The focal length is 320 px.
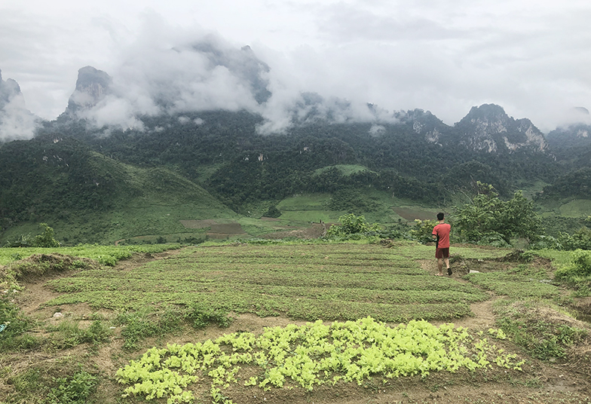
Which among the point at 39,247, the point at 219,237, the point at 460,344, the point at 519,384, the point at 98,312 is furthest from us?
the point at 219,237

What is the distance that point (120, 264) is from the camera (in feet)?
48.9

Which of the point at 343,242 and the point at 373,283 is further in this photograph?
the point at 343,242

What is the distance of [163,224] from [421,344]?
255ft

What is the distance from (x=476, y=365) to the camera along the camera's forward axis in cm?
565

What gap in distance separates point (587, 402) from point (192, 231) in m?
74.8

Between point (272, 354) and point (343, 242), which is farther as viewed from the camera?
point (343, 242)

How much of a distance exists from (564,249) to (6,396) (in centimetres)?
2257

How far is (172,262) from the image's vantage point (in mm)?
15453

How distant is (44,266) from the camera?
11.1 metres

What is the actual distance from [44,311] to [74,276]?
3714 millimetres

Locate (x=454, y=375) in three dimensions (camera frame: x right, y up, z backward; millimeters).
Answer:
(2784, -3034, -5512)

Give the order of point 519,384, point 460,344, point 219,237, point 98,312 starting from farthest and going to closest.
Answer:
1. point 219,237
2. point 98,312
3. point 460,344
4. point 519,384

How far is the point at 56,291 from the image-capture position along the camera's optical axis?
31.4ft

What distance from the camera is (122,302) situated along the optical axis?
851 centimetres

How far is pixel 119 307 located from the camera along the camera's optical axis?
8.14 meters

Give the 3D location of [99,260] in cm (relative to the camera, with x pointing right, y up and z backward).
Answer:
(-874, -260, -1405)

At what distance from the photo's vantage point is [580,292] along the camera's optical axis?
8.80m

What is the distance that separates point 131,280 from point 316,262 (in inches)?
300

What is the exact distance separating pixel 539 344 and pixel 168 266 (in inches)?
531

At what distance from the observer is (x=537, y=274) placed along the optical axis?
36.9ft

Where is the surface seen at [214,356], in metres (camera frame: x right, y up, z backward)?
(-1.57, -3.01, -6.13)

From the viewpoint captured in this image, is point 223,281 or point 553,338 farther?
point 223,281
